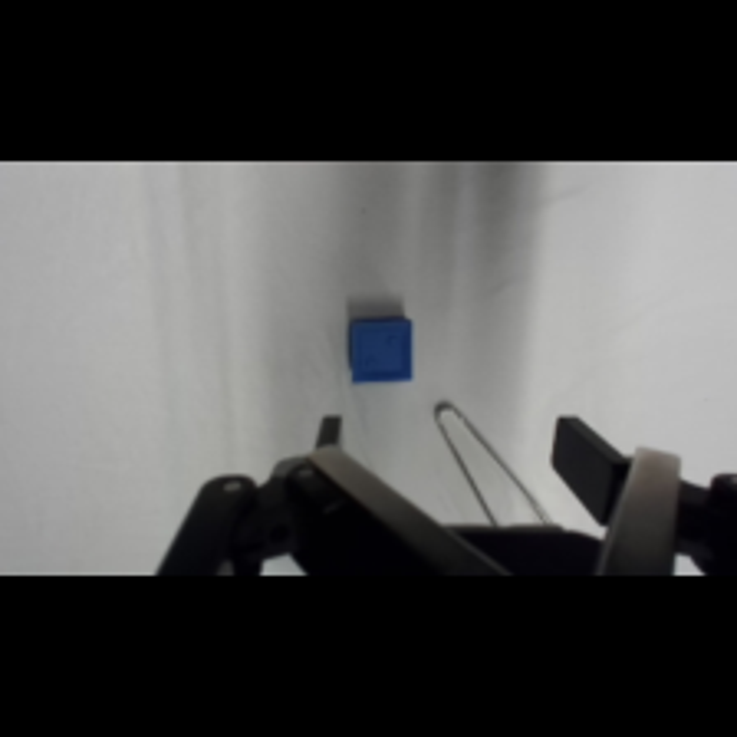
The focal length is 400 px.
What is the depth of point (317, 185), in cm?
37.7
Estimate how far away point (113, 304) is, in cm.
38.7
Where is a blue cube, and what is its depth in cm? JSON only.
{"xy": [380, 350], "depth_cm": 36.7}
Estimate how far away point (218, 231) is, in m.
0.380
